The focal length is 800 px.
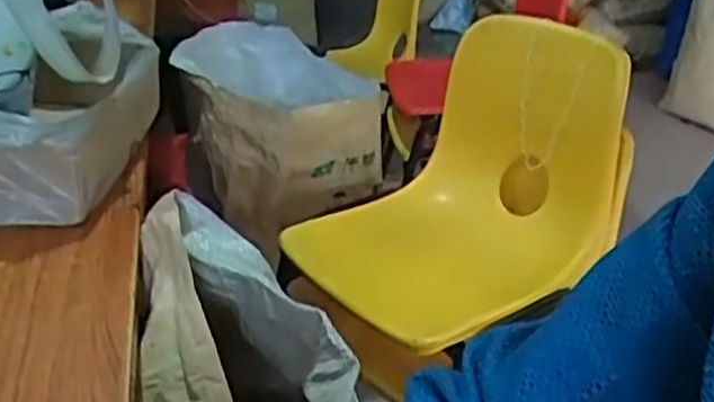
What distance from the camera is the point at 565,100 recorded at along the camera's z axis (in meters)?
1.031

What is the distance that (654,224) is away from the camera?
0.998 ft

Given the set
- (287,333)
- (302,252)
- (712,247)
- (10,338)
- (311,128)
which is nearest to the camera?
(712,247)

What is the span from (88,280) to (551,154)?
25.29 inches

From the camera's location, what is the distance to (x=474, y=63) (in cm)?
111.2

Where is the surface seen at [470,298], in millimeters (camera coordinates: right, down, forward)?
(154, 134, 1085)

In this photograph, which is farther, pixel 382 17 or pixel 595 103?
pixel 382 17

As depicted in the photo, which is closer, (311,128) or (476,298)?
(476,298)

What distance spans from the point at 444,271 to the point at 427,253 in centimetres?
6.8

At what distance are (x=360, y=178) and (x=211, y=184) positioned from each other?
9.69 inches

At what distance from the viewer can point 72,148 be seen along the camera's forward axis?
669mm

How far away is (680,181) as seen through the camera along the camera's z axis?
8.504ft

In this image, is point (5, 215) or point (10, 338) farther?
point (5, 215)

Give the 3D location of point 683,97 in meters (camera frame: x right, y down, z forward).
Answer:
(0.912, -0.290, 2.244)

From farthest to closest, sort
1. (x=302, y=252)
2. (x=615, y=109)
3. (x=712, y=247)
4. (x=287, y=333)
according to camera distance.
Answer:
(x=302, y=252)
(x=615, y=109)
(x=287, y=333)
(x=712, y=247)

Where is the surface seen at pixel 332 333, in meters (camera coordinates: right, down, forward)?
(-0.017, 0.095, 0.566)

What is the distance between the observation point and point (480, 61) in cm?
111.4

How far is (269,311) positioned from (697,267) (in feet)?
1.297

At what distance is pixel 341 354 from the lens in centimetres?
55.7

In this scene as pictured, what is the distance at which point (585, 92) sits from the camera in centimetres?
98.3

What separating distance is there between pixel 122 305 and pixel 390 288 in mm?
558

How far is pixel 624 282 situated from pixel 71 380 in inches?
14.36

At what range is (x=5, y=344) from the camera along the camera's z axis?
0.537 m
